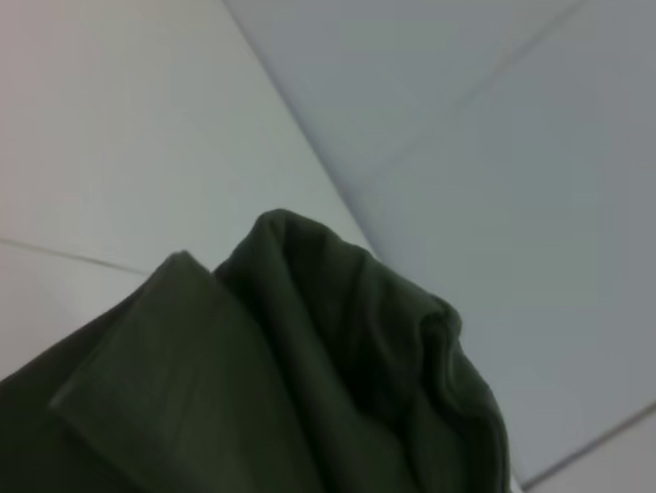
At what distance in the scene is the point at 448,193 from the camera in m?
0.874

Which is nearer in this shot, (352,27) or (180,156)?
(180,156)

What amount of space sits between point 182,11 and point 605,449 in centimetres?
63.8

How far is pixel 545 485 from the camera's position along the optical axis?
0.771 metres

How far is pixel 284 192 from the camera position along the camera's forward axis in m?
0.806

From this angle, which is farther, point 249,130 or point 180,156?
point 249,130

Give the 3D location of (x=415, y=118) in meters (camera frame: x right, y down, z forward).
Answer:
(0.096, -0.142, 0.910)

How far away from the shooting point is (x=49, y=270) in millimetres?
429

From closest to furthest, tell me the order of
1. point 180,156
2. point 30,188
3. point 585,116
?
point 30,188 → point 180,156 → point 585,116

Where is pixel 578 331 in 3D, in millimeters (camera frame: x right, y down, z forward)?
(237, 81, 782)

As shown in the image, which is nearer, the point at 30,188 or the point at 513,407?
the point at 30,188

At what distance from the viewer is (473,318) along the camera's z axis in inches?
32.89

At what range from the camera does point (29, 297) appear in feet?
1.321

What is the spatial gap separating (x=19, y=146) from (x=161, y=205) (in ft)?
0.384

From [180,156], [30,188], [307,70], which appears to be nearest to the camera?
[30,188]

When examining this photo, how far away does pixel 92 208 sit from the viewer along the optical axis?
1.654ft

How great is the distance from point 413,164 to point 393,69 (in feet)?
0.382

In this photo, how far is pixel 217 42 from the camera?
96.0 centimetres

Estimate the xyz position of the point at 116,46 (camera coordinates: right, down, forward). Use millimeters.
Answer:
(-181, -171, 712)

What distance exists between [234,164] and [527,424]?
0.373 m

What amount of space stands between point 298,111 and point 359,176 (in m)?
0.126

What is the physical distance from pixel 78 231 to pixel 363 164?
502 mm

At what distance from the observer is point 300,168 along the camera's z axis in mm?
899
